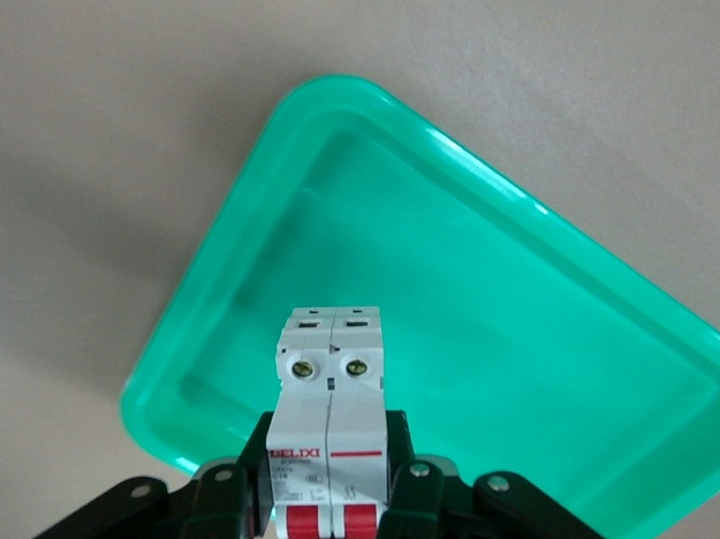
Of the point at 15,91 and the point at 304,477, the camera is farther from the point at 15,91.
The point at 518,266 has a depth from the camera of 0.248 m.
The distance of the point at 304,477 from the point at 584,225 is about 0.194 m.
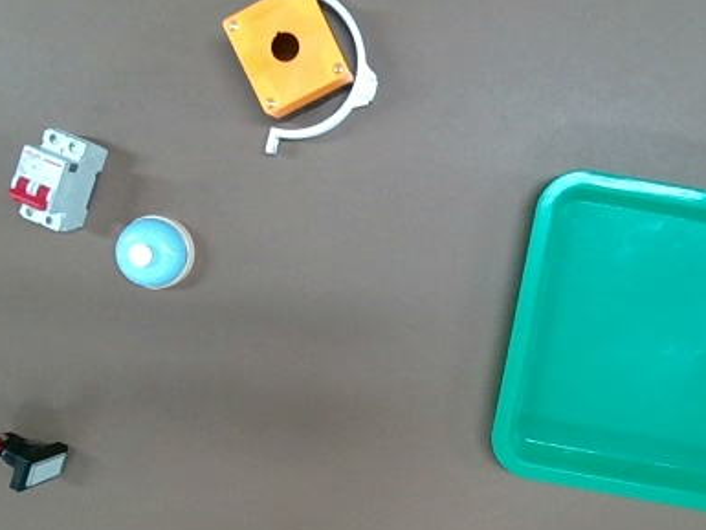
The point at 274,142 has a depth from the camera of 0.606 m.
The distance of the point at 530,296 from the point at 8,287 is about 0.467 m.
